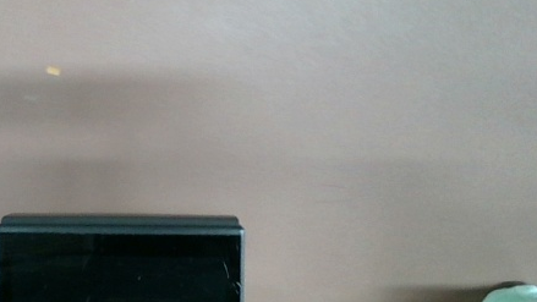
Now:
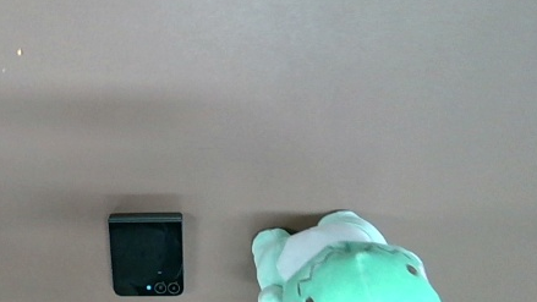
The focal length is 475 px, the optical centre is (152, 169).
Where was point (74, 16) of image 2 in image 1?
[136, 16]
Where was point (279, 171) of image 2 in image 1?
[430, 231]
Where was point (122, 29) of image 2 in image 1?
[209, 34]
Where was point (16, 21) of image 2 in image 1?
[50, 25]
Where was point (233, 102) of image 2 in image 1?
[368, 135]
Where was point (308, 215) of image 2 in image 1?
[471, 290]
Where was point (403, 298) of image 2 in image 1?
out of view
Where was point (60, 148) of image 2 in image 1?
[115, 206]
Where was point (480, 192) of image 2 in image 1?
out of view
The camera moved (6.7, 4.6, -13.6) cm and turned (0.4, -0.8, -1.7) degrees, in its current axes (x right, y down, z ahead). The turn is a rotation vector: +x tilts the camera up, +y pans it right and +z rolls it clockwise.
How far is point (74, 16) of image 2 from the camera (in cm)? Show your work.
Match in image 1: (136, 16)
Lens distortion: small
Without the rotation = (136, 16) rotated by (-0.4, 0.8, 1.7) degrees = (147, 19)
Parallax in x = 147 - 74 = 73 px
Pixels from centre = 147 - 152 = -5 px
Depth = (focal length * move right - pixels from centre * move ahead) / parallax = (475 * 6.7 - (-5) * (-13.6)) / 73 = (3182.5 - 68) / 73 = 3114.5 / 73 = 42.7 cm
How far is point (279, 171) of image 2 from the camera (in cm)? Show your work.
Match in image 1: (430, 231)
Lens distortion: small
Without the rotation = (430, 231) rotated by (-0.4, 0.8, 1.7) degrees = (437, 243)
Parallax in x = 437 - 279 = 158 px
Pixels from centre = 437 - 152 = 285 px
Depth = (focal length * move right - pixels from centre * move ahead) / parallax = (475 * 6.7 - 285 * (-13.6)) / 158 = (3182.5 - (-3876)) / 158 = 7058.5 / 158 = 44.7 cm
